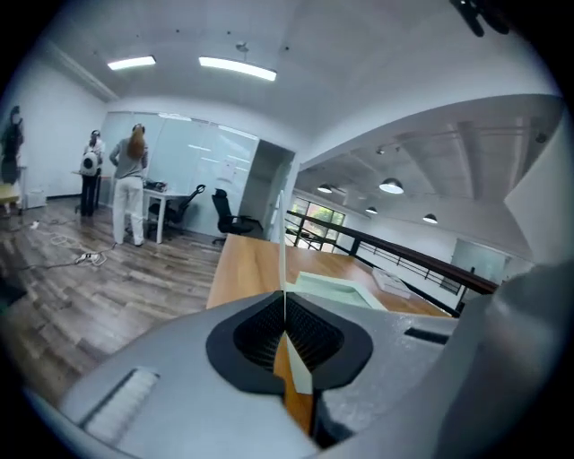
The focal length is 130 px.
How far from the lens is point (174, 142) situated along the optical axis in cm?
207.0

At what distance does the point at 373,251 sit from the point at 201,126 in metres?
8.493

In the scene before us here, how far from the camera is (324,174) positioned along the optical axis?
19.622 ft

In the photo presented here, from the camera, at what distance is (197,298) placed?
3.442ft

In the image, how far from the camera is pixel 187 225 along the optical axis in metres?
2.579

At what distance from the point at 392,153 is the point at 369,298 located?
14.606 ft

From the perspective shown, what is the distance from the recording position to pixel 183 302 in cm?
93.3

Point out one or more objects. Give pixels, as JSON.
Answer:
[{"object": "thin sheet", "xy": [283, 260]}]

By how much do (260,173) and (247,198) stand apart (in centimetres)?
121.5

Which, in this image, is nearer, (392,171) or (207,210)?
(207,210)

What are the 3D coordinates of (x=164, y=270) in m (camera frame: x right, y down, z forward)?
(-1.357, 0.485, 1.192)

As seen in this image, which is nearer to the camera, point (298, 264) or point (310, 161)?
point (298, 264)

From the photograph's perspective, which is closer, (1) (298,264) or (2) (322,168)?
(1) (298,264)

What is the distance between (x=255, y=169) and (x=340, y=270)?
5.649 metres

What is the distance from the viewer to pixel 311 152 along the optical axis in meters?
2.632

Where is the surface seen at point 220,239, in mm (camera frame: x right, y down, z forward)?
(-1325, 254, 2616)

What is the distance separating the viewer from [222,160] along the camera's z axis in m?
2.510

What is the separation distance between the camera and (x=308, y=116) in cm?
268.3
